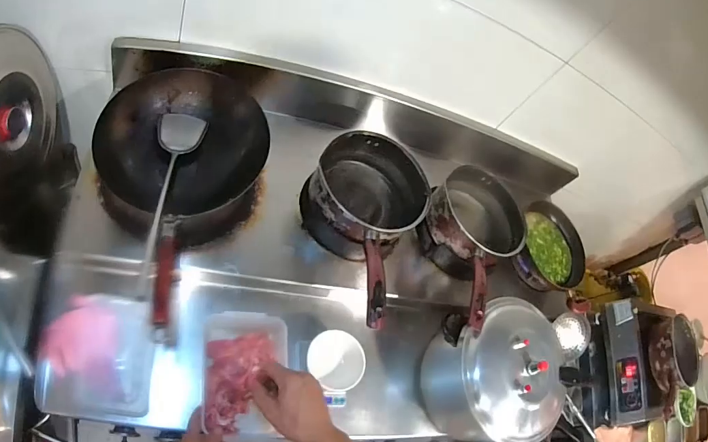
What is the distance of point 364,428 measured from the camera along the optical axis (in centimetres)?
91.4

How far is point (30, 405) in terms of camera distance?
0.528 meters

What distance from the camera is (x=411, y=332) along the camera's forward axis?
881 millimetres

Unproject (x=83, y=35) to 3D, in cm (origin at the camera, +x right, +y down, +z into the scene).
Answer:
(-62.4, -47.8, 77.5)

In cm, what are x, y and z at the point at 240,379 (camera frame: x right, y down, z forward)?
(-20.2, 27.8, 68.3)

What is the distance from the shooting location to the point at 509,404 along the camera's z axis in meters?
0.698

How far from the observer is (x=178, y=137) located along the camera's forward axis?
765mm

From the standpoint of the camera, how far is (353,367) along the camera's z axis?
74.8 centimetres

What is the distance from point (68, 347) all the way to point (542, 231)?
116.0 cm

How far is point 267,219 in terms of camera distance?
842 millimetres

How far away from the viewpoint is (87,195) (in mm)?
681

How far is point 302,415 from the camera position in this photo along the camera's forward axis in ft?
1.536

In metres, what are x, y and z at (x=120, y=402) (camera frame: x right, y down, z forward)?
(-0.410, 0.304, 0.597)

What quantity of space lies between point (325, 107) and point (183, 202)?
0.406 meters

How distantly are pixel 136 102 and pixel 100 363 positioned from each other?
50.0cm

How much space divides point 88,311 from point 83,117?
0.558 m
